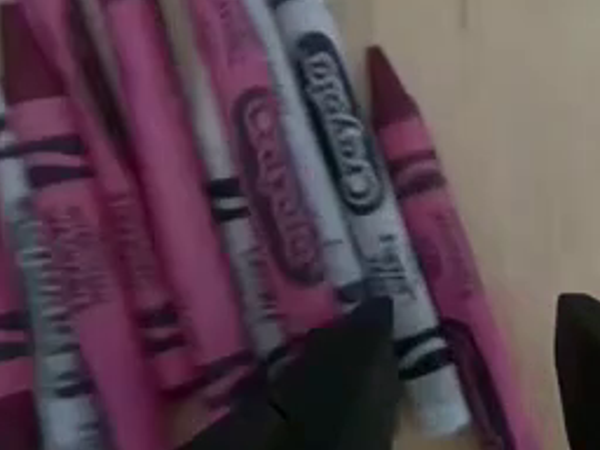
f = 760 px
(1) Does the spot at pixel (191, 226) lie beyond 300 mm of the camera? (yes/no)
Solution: No
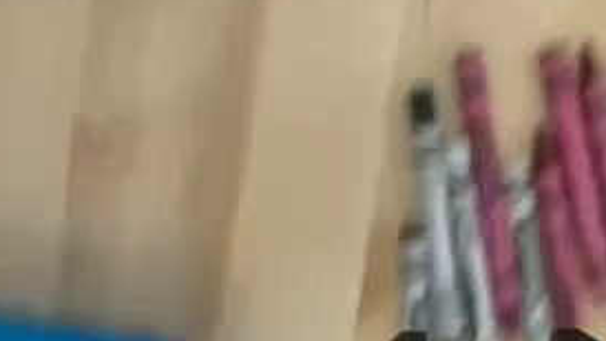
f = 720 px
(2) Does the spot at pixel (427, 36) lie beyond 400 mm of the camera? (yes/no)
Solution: No
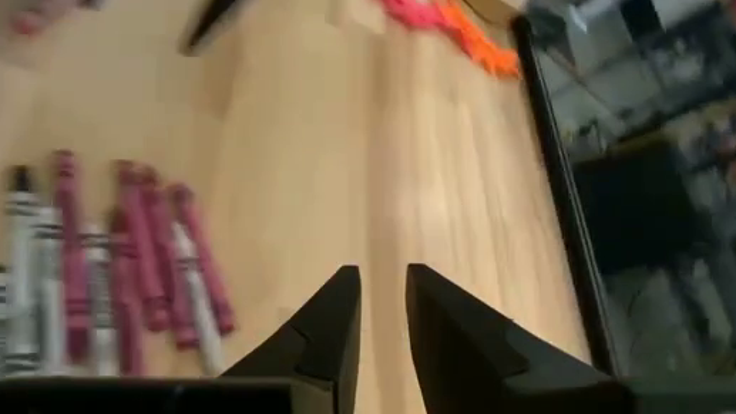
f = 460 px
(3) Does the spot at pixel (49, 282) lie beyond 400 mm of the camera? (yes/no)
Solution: No
